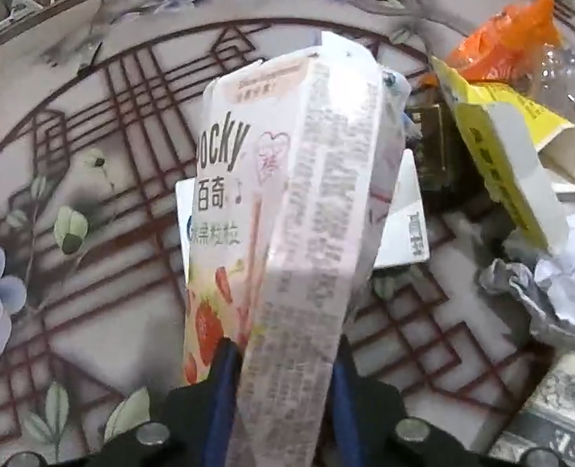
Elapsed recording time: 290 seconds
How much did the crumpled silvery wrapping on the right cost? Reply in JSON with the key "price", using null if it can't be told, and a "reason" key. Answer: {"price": null, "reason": "can't tell the price from the photo"}
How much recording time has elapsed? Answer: 290 seconds
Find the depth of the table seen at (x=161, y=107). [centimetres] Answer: 30.9 cm
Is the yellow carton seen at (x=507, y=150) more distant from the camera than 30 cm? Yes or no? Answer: no
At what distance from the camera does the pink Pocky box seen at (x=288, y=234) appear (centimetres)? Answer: 10.4 cm
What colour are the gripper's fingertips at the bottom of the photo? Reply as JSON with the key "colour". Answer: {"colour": "black"}
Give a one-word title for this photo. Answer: Snacks
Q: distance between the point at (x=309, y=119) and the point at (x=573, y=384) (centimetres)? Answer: 14.1 cm
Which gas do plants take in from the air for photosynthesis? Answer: Plants take in carbon dioxide for photosynthesis.
